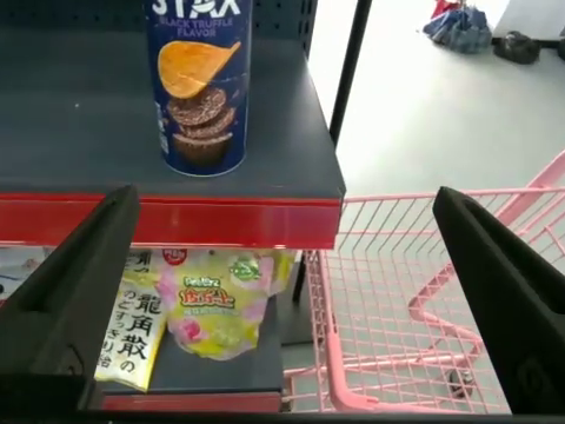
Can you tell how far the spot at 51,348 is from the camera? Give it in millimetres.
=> Around 66 mm.
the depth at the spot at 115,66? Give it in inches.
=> It's 15.9 in away.
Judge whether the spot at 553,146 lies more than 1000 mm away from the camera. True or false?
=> True
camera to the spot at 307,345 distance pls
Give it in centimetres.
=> Somewhere near 115.2 cm.
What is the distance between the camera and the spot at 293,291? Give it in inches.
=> 48.4 in or so.
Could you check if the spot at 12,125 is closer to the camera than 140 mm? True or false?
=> False
